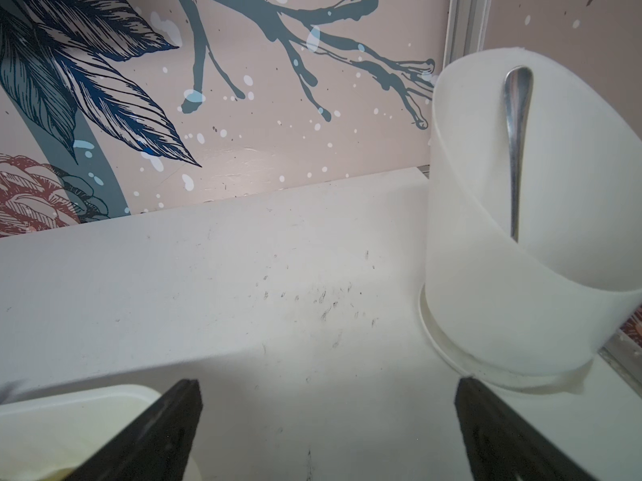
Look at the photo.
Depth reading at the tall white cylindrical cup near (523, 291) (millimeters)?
133 mm
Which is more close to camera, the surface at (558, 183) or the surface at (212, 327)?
the surface at (558, 183)
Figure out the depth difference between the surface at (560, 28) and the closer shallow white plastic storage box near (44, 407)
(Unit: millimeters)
153 mm
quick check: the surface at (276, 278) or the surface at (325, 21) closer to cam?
the surface at (276, 278)
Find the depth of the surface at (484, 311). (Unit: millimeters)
159 mm
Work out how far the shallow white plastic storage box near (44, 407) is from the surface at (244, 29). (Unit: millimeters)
435 mm
